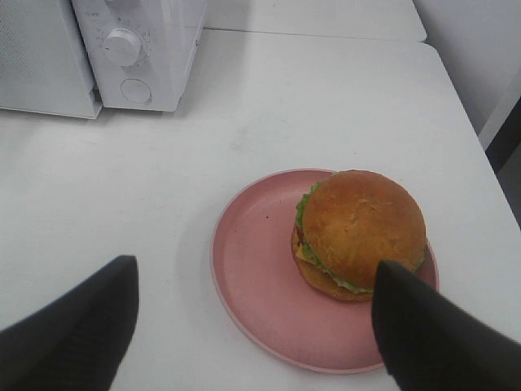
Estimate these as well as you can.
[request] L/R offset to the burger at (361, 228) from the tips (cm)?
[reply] right: 8.1
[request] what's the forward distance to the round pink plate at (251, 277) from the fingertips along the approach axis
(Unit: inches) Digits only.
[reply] 8.7
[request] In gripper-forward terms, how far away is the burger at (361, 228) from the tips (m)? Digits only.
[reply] 0.175
